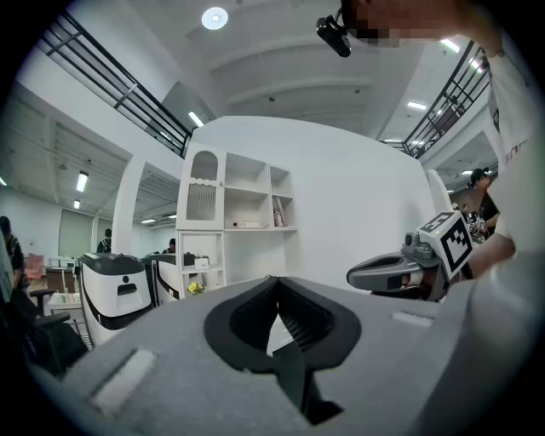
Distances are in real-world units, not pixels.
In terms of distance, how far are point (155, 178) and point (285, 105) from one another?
429.0cm

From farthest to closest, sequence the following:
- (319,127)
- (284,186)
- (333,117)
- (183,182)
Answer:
(333,117) → (319,127) → (284,186) → (183,182)

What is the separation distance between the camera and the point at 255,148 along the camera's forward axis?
5.528 feet

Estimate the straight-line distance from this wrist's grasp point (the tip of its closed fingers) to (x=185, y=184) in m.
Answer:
0.882

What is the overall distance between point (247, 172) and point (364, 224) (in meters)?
1.269

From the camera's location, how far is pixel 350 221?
3.747 feet

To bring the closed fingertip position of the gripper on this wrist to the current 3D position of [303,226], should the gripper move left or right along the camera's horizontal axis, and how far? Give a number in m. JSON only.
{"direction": "right", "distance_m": 0.282}

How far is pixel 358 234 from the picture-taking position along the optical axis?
1094 millimetres

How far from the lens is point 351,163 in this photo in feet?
4.316

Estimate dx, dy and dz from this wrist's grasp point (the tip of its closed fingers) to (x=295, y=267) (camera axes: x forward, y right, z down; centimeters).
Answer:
(108.7, 21.2, 45.5)

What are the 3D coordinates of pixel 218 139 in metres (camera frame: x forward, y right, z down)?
(1.979, -0.973, -1.361)

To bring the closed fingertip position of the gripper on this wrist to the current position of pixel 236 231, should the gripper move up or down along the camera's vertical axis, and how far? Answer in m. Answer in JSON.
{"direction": "down", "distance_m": 0.054}

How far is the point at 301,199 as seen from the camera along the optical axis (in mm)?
1293

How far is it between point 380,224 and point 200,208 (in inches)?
62.02

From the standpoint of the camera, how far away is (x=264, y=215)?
44.87 inches

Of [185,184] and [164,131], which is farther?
[164,131]

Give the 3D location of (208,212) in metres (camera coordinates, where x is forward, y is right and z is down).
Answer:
(0.784, -0.424, -0.023)

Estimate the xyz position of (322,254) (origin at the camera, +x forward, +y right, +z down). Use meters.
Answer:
(1.118, 0.450, 0.354)

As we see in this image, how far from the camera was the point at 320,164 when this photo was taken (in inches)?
54.32

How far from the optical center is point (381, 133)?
9.904 ft

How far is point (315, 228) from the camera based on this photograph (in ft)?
3.901

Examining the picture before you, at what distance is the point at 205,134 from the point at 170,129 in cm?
78.0

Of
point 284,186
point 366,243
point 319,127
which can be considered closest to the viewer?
point 366,243

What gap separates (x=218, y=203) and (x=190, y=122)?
4.167m

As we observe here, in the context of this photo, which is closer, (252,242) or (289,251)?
(289,251)

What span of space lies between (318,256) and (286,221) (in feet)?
1.486

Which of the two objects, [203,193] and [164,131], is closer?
[203,193]
